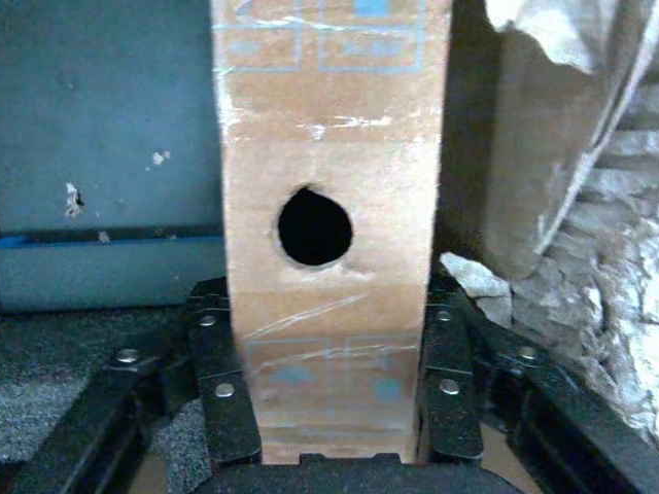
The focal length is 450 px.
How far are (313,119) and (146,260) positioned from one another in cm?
17.5

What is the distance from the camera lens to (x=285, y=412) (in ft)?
0.38

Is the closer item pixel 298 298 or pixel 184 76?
pixel 298 298

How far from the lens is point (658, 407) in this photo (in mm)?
109

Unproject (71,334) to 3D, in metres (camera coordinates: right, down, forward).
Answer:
(-0.132, 0.045, 0.219)

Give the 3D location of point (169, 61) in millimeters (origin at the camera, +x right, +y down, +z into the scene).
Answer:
(-78, -90, 213)

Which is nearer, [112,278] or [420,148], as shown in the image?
[420,148]

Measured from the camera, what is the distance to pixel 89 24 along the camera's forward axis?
203mm

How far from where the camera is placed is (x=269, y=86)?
9.1 cm

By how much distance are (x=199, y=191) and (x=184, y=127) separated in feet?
0.11

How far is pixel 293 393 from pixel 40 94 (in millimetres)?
197

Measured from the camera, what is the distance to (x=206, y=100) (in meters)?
0.22

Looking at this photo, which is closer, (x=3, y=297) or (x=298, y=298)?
(x=298, y=298)

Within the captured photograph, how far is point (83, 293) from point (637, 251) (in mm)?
242

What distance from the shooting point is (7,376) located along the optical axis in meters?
0.19

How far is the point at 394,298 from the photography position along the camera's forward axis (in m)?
0.11

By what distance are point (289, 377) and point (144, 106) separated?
6.62 inches

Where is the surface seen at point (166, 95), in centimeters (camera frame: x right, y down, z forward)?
(-8.1, -7.5, 21.7)

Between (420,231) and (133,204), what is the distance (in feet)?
0.59

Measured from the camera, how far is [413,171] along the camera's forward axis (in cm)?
9.8

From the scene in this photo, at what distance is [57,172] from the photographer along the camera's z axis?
0.22m
